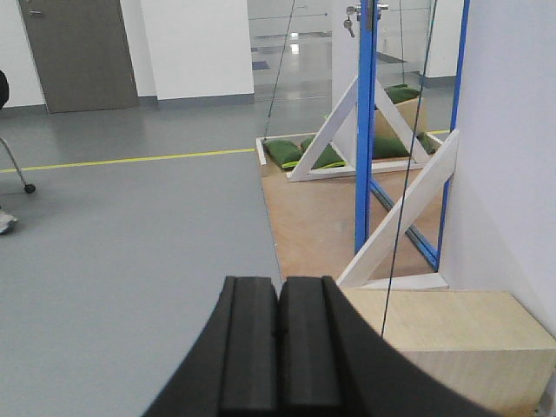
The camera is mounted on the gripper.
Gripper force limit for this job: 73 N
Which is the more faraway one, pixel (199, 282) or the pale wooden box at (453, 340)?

pixel (199, 282)

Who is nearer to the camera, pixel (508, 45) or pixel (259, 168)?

pixel (508, 45)

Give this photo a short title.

Robot test area with blue posts

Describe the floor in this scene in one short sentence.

It is a smooth, grey indoor floor with a yellow line across it.

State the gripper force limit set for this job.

73 N

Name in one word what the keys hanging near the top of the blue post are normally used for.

Unlocking

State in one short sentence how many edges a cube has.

A cube has twelve edges.

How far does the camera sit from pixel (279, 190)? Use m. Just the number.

2.5

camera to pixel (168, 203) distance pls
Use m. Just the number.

2.5

